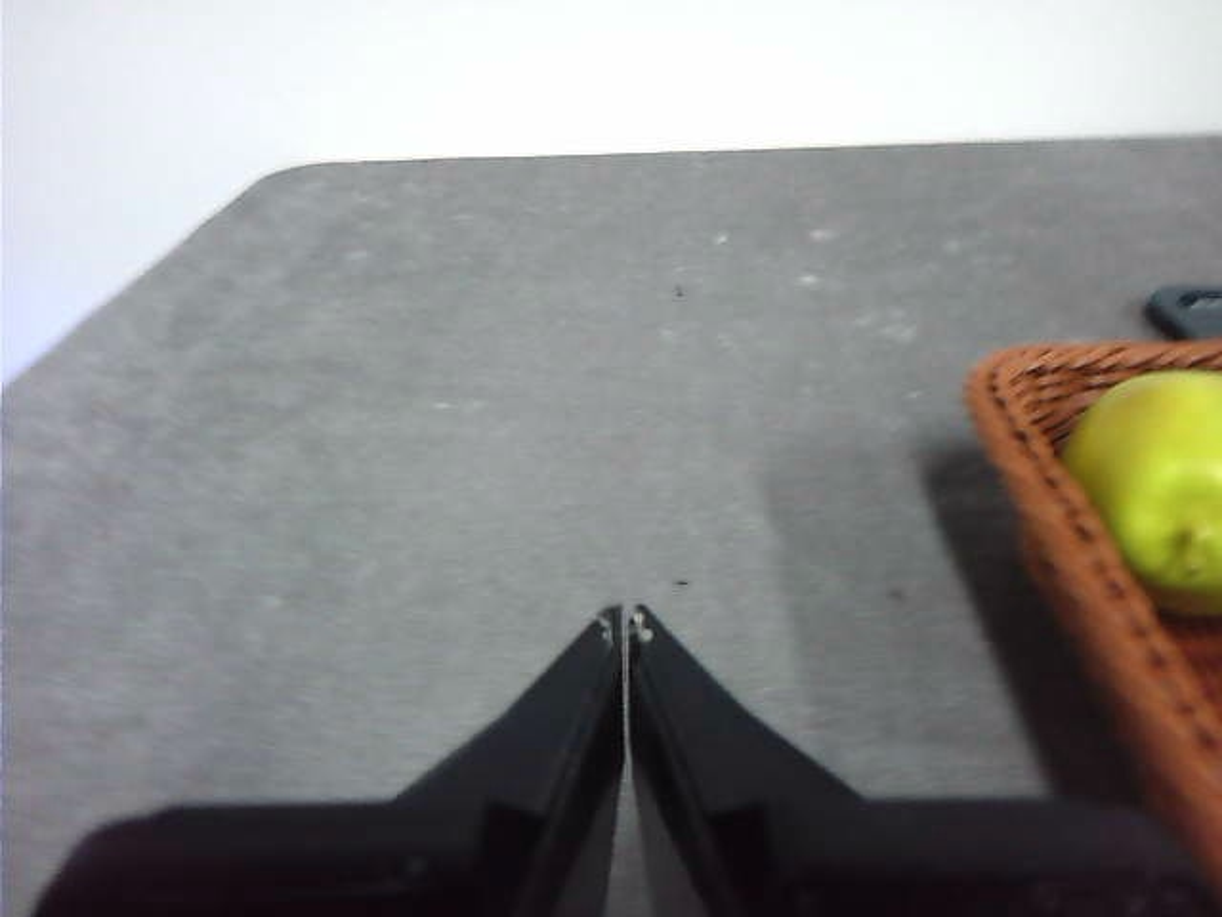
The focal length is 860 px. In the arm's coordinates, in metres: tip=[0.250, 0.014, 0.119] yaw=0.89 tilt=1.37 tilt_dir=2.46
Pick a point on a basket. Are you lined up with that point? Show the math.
Basket: pixel (1156, 663)
Where the gripper would land, going straight down: below the picture
Offset right in the picture ≈ 0.116 m
Offset up in the picture ≈ 0.038 m
Picture right, in the arm's axes = (cos(yaw), sin(yaw)) = (cos(0.89), sin(0.89)) = (0.629, 0.777)
Picture up, in the arm's axes = (-sin(yaw), cos(yaw)) = (-0.777, 0.629)
Move = offset right * picture right + offset up * picture up = 0.116 * (0.629, 0.777) + 0.038 * (-0.777, 0.629) = (0.043, 0.114) m
Target = tip + move = (0.250, 0.014) + (0.043, 0.114) = (0.293, 0.128) m
Length of the move = sqrt(0.043^2 + 0.114^2) = 0.122 m
Lined up (within 0.02 m)? 0.122 >= 0.02, so no
